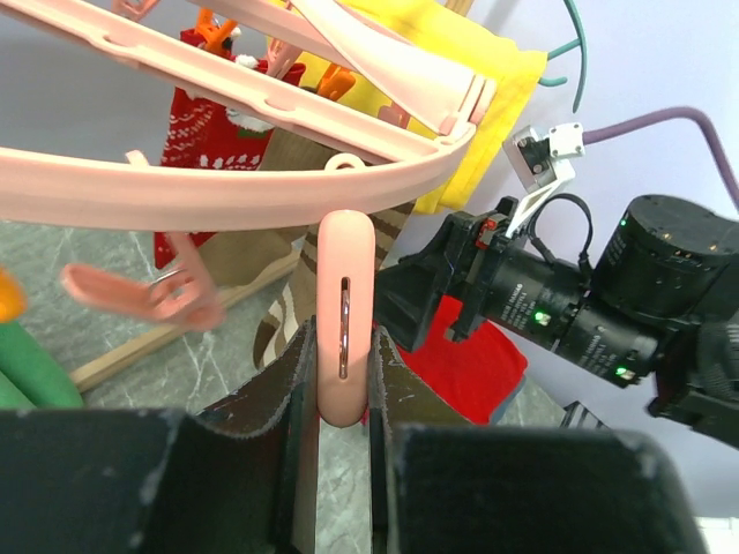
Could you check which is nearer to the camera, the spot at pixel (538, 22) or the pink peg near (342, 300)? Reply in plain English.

The pink peg near (342, 300).

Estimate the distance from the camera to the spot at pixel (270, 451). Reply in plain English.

About 6.0 cm from the camera.

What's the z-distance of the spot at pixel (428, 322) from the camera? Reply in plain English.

The depth is 31.0 cm.

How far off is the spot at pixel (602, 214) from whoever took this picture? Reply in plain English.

Close to 60.4 cm.

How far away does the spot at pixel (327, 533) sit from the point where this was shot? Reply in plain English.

47.1 cm from the camera.

